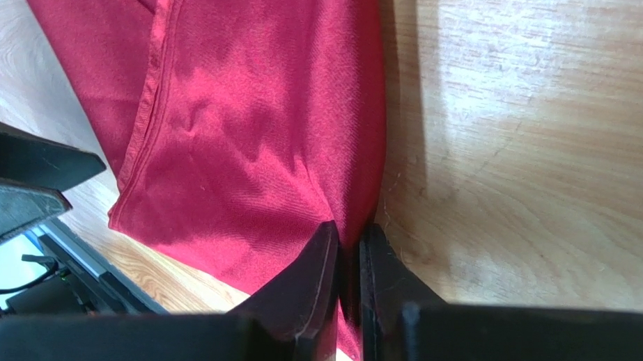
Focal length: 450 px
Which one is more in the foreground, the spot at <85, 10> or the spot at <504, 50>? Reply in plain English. Checking the spot at <85, 10> against the spot at <504, 50>, the one with less depth is the spot at <504, 50>.
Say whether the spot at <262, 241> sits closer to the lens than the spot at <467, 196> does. No.
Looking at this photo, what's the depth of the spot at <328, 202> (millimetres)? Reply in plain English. The distance from the camera to the spot at <328, 202> is 143 millimeters.
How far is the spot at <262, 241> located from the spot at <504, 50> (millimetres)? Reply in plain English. The straight-line distance between the spot at <262, 241> and the spot at <504, 50> is 127 millimeters.
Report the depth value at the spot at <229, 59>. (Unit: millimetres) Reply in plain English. The spot at <229, 59> appears at a camera distance of 168 millimeters.
